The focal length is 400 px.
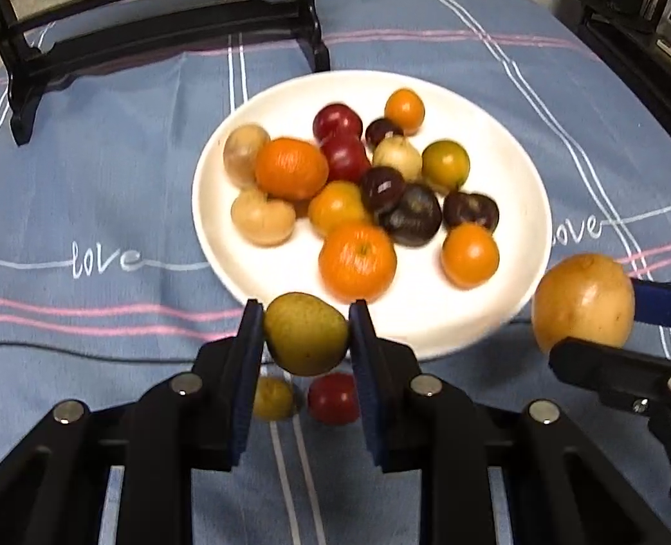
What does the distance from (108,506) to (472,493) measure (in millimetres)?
195

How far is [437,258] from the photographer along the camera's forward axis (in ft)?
0.875

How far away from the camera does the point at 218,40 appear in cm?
39.9

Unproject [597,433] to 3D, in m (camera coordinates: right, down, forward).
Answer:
(0.180, 0.118, 0.212)

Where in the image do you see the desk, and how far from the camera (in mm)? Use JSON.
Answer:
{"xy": [80, 187], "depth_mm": 277}

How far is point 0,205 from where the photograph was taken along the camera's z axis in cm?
25.9

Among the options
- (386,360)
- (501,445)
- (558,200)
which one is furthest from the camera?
(558,200)

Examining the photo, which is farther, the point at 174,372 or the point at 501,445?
the point at 174,372

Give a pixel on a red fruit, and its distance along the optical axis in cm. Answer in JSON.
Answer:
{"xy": [334, 398], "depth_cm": 20.3}

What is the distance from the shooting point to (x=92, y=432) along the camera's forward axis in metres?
0.067

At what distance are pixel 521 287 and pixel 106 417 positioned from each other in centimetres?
23.2

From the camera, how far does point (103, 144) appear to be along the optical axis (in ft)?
0.988

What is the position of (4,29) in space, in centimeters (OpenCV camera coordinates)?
(-34.5, -23.7, 24.0)

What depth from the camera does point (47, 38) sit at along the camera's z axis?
390mm

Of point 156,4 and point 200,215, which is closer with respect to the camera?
point 200,215

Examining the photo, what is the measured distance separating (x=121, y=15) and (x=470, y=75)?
485 millimetres

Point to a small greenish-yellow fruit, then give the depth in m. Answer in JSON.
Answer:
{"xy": [306, 332], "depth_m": 0.114}

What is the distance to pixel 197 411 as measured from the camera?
0.078 meters

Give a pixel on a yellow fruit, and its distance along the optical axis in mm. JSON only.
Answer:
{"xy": [273, 398], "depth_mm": 202}

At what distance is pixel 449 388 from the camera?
8.4 cm

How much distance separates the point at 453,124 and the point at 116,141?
30.4 cm

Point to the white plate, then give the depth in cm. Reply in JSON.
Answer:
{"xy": [517, 168], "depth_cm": 28.7}
